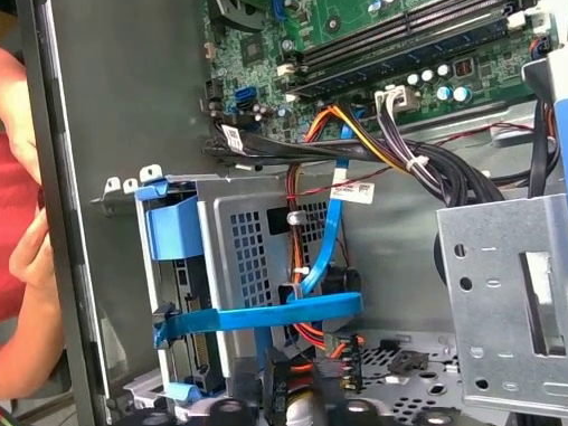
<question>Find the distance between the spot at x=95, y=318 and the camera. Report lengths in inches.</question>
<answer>The spot at x=95, y=318 sits about 9.7in away.</answer>
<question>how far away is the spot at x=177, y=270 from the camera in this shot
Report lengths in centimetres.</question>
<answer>Estimated at 22.3cm.</answer>
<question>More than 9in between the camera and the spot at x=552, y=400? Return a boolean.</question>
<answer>false</answer>
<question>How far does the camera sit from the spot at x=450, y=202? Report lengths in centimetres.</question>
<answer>Close to 20.1cm.</answer>
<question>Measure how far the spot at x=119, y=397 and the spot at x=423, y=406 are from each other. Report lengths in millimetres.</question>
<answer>Roughly 164mm.</answer>
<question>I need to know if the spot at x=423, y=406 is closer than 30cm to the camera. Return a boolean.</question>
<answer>true</answer>
